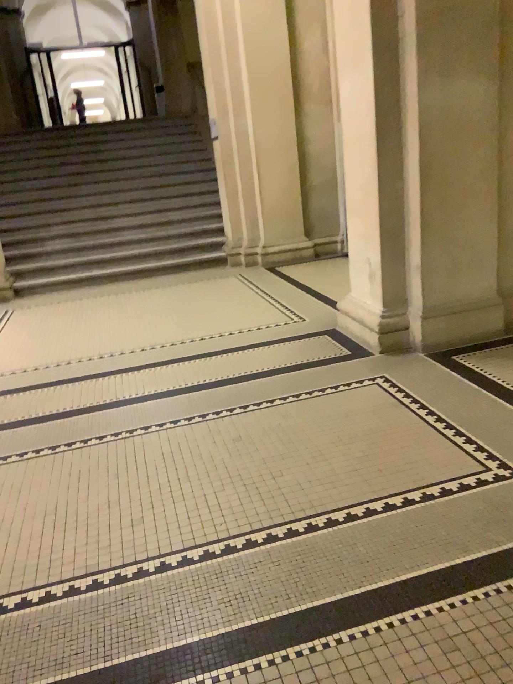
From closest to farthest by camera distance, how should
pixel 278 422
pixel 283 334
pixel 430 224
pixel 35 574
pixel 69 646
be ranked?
pixel 69 646, pixel 35 574, pixel 278 422, pixel 430 224, pixel 283 334

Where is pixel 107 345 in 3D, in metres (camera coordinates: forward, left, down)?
(4.60, 1.20, 0.08)

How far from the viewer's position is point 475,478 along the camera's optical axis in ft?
7.59

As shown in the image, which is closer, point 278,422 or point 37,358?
point 278,422

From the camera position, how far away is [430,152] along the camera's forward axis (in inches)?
134

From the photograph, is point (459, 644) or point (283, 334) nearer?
point (459, 644)

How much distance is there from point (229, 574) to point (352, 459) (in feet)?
2.79

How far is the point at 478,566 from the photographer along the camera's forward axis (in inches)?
72.1

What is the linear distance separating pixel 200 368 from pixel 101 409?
0.75 m

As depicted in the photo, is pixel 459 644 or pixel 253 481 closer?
pixel 459 644

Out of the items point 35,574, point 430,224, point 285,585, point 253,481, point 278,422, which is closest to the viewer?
point 285,585

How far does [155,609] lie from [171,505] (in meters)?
0.58

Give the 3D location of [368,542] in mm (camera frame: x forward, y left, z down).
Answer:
(2020, -403, 738)

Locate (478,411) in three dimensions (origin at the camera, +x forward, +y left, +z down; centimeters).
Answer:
(286, -112, 39)

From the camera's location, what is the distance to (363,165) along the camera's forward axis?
3707 mm

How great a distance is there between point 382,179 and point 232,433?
6.20 ft

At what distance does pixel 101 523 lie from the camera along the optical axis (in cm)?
229

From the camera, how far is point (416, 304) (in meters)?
3.64

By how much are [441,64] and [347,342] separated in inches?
71.6

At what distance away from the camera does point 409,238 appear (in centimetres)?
357

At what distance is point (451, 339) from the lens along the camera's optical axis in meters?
3.73

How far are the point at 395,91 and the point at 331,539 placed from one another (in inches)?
105

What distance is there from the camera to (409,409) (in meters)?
2.96
